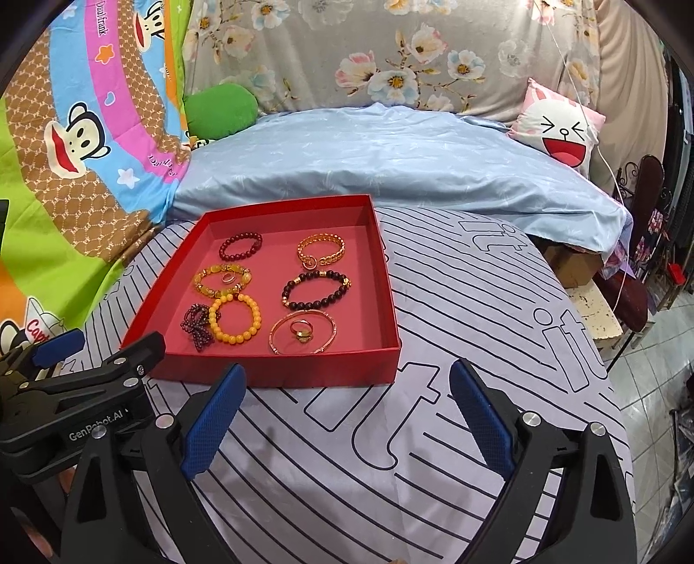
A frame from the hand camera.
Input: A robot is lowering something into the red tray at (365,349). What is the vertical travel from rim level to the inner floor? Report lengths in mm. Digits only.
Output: 50
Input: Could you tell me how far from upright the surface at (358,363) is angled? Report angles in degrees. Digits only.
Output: 0
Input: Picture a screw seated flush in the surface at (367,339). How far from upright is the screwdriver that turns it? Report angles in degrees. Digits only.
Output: 2
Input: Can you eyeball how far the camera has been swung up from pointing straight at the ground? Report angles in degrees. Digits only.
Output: 47
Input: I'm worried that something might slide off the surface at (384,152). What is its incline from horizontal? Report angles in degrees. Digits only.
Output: 2
